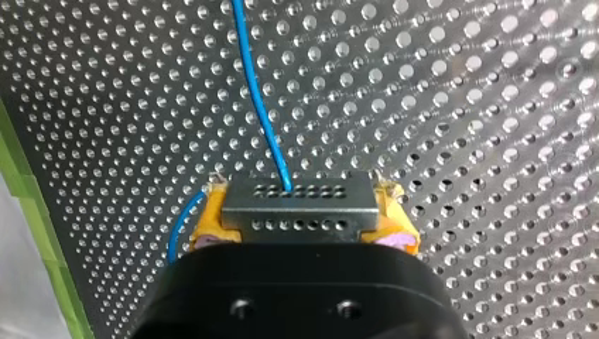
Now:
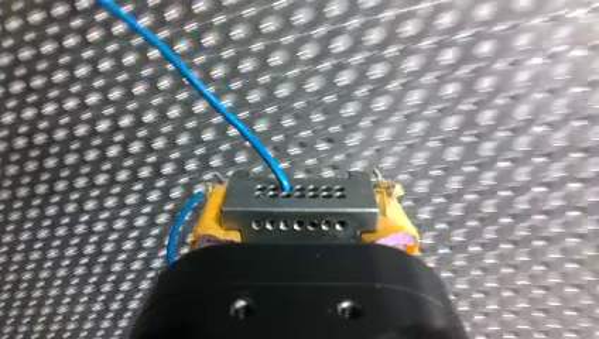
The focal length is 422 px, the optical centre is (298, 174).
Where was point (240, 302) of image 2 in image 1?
on the gripper
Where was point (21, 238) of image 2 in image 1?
hidden
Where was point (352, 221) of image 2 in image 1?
moved
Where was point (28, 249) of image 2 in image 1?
hidden
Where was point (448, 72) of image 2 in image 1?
out of view
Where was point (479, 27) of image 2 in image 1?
out of view
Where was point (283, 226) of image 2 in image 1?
moved
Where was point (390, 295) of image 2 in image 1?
on the gripper
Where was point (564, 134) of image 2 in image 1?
out of view
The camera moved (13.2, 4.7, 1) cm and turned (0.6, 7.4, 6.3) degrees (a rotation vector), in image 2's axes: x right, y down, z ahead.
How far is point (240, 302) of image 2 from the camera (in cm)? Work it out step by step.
Same point in image 1: it moves with the camera, so can't triangulate
Estimated depth ≈ 7.5 cm
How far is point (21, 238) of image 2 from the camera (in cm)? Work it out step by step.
Same point in image 1: hidden, so can't triangulate
Estimated depth ≈ 37.7 cm
